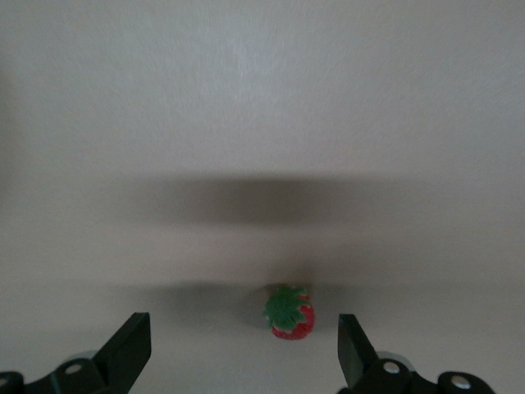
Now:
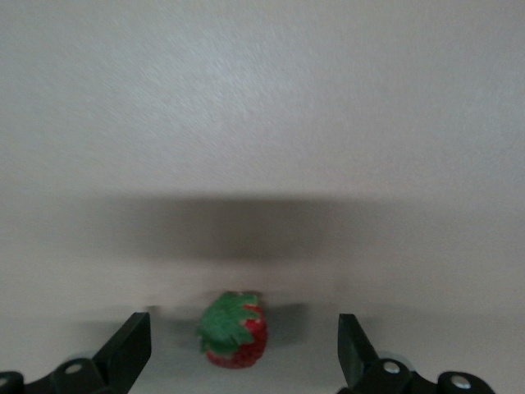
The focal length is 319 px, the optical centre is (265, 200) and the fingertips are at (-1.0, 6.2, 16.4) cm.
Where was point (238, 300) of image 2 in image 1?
[293, 292]
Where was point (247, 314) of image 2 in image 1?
[301, 301]
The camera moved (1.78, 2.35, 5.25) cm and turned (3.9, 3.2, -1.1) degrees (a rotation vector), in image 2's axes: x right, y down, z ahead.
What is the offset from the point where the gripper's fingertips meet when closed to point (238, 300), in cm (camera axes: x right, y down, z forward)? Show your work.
Same point in image 1: (293, 292)
Lens distortion: small
Corrected for the turn = (293, 292) rotated by (-3.9, -3.2, 1.1) degrees = (274, 316)
Parallax in x = 274 - 238 = 36 px
Pixels from centre = 274 - 265 = 9 px
Depth = (focal length * move right - pixels from centre * move ahead) / parallax = (319 * 1.78 - 9 * 5.25) / 36 = (567.82 - 47.25) / 36 = 520.57 / 36 = 14.5 cm
Right of the camera = (x - centre x) * depth / focal length = (238 - 265) * 14.5 / 319 = -1.2 cm
Down from the camera = (y - centre y) * depth / focal length = (300 - 200) * 14.5 / 319 = 4.5 cm
From the fingertips = (right, down, depth) - fingertips = (-1.2, 4.5, 14.5) - (-1.0, 6.2, 16.4) = (-0.2, -1.7, -1.9) cm
Would the fingertips close on that exact spot? no
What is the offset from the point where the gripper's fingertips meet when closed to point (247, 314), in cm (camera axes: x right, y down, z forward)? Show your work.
Same point in image 1: (301, 301)
Lens distortion: small
Corrected for the turn = (301, 301) rotated by (-3.9, -3.2, 1.1) degrees = (282, 325)
Parallax in x = 282 - 247 = 35 px
Pixels from centre = 282 - 265 = 17 px
Depth = (focal length * move right - pixels from centre * move ahead) / parallax = (319 * 1.78 - 17 * 5.25) / 35 = (567.82 - 89.25) / 35 = 478.57 / 35 = 13.7 cm
Right of the camera = (x - centre x) * depth / focal length = (247 - 265) * 13.7 / 319 = -0.8 cm
Down from the camera = (y - centre y) * depth / focal length = (314 - 200) * 13.7 / 319 = 4.9 cm
From the fingertips = (right, down, depth) - fingertips = (-0.8, 4.9, 13.7) - (-1.0, 6.2, 16.4) = (0.2, -1.3, -2.7) cm
Would the fingertips close on that exact spot? maybe
